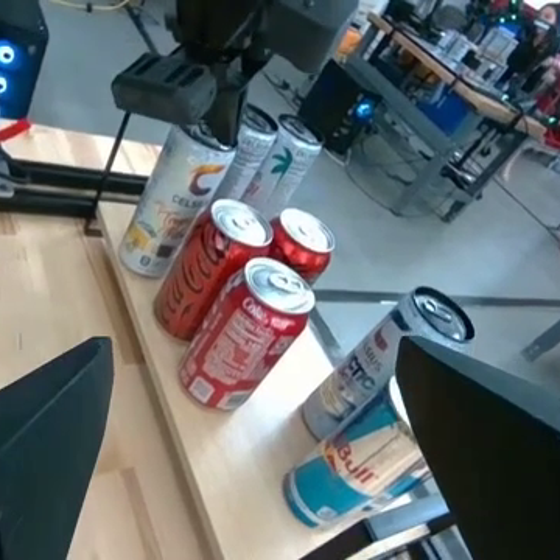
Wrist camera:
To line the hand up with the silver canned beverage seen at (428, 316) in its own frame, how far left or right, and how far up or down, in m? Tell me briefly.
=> Go 0.139 metres to the right and 0.100 metres down.
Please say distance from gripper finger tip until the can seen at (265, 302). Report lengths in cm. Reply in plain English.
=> Straight-line range from the fingertips to the can seen at (265, 302): 23.7 centimetres.
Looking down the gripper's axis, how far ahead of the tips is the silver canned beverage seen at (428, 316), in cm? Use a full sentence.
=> The forward offset of the silver canned beverage seen at (428, 316) from the gripper's fingertips along the gripper's pointing direction is 23.3 centimetres.
